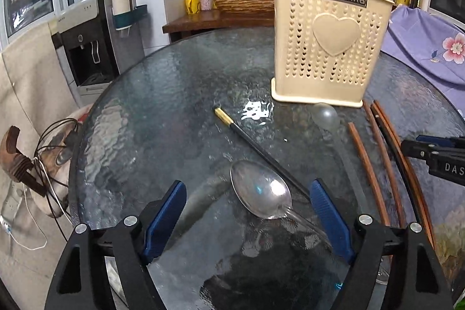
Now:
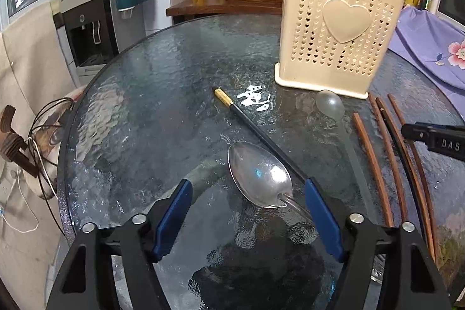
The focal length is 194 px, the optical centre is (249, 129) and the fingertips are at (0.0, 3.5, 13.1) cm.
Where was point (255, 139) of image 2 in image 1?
[255, 156]
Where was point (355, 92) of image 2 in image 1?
[349, 101]
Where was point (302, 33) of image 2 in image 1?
[294, 49]
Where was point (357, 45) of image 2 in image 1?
[348, 57]
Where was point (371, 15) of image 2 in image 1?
[360, 26]
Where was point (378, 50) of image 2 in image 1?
[369, 59]
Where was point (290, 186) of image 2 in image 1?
[289, 198]
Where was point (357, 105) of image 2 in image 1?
[352, 114]
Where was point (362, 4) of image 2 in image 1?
[351, 16]
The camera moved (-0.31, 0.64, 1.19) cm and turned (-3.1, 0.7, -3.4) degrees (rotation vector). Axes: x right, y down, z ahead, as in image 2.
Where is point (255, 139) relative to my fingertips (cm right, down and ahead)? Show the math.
In image 1: (255, 156)
Lens distortion: small
Corrected for the turn = (255, 156) rotated by (3.1, -0.7, 3.4) degrees = (251, 146)
Disparity in y = 146 − 139 = 7 px, too small to triangulate
Depth ≈ 17.3 cm
Right of the camera = (x − centre x) × depth / focal length = (255 − 249) × 17.3 / 194 = 0.5 cm
Down from the camera = (y − centre y) × depth / focal length = (139 − 129) × 17.3 / 194 = 0.9 cm
Offset = (right, down, depth) − fingertips = (0.5, 0.9, 17.3) − (0.0, 3.5, 13.1) = (0.5, -2.6, 4.2) cm
Between the fingers? no
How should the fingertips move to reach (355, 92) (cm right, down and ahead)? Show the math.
In image 1: (349, 101)
Lens distortion: too large to triangulate
Depth ≈ 22.7 cm
Right of the camera ≈ 14.2 cm
Down from the camera ≈ -4.9 cm
Offset = (right, down, depth) − fingertips = (14.2, -4.9, 22.7) − (0.0, 3.5, 13.1) = (14.2, -8.4, 9.6) cm
Between the fingers? no
